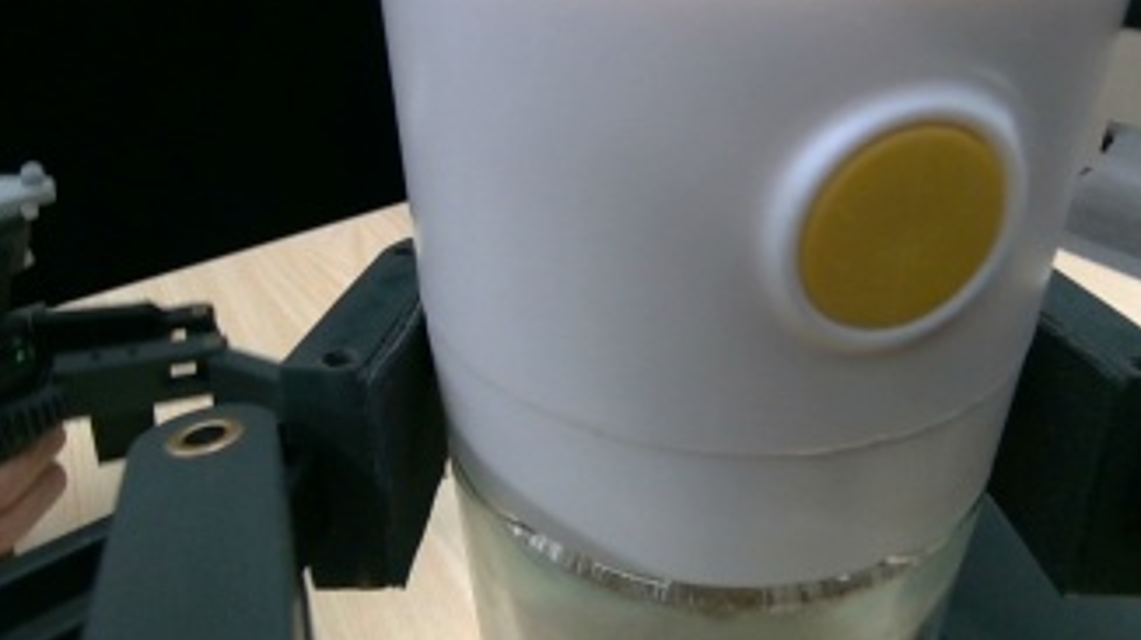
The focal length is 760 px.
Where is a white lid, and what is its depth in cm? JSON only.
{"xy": [729, 190], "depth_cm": 5.0}
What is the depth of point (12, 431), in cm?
23.1
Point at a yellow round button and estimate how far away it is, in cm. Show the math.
Location: (897, 225)
Endpoints: (817, 309), (985, 141)
Span in pixels = √((985 - 817)² + (309 - 141)²) = 238 px
Real span ≈ 1.6 cm
Distance from the camera = focal length × real span / span in pixels = 760 × 1.6 / 238 = 5.1 cm
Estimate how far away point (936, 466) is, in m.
0.07
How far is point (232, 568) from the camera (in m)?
0.05
